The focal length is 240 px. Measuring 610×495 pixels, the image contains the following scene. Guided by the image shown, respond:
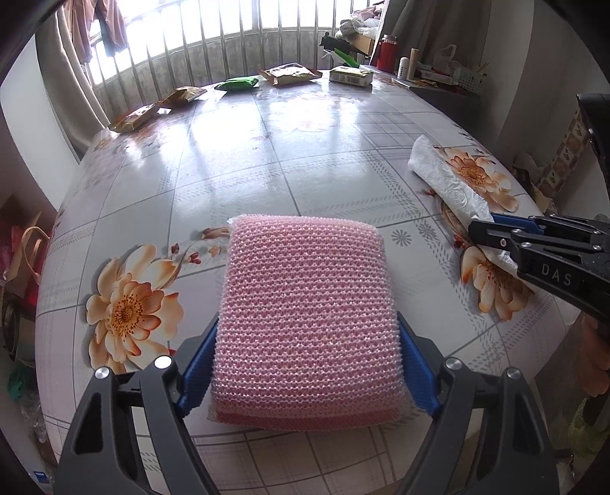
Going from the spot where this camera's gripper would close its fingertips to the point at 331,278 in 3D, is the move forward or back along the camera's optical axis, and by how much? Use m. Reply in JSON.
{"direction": "back", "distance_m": 0.027}

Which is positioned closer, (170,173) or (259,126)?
(170,173)

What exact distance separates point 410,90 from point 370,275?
2.912 ft

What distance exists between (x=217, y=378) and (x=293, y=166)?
0.581 ft

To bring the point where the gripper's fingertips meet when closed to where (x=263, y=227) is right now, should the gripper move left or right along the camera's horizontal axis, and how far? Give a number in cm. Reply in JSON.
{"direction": "left", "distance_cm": 2.1}

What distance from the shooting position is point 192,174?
19.9cm

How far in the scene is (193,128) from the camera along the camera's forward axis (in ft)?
0.853

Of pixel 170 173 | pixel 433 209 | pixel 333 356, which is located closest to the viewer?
pixel 333 356

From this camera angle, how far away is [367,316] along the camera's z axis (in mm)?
94

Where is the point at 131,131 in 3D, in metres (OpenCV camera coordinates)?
(-0.314, -0.227, 0.292)

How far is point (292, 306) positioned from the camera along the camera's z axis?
96 millimetres

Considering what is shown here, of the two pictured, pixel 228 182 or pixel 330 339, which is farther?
pixel 228 182

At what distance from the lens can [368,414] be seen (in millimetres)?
80

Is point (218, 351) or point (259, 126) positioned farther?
point (259, 126)

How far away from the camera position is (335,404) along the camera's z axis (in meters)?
0.077

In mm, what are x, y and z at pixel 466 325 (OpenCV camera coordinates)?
(102, 43, 118)

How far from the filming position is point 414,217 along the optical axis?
0.544ft

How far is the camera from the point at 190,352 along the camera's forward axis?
3.00 inches

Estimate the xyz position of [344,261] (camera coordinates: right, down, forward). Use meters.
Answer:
(0.019, 0.002, 0.109)

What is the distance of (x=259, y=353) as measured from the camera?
8.5 centimetres

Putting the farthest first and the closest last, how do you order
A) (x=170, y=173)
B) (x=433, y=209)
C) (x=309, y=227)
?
(x=170, y=173) > (x=433, y=209) > (x=309, y=227)

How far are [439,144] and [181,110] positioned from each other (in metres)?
0.411

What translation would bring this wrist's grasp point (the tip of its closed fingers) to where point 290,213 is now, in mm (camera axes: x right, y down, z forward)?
(-11, -67, 37)

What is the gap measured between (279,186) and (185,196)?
0.084 meters

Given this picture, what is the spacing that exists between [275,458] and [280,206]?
0.535 feet

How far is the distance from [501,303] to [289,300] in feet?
0.496

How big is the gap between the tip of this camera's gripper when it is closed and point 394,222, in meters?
0.094
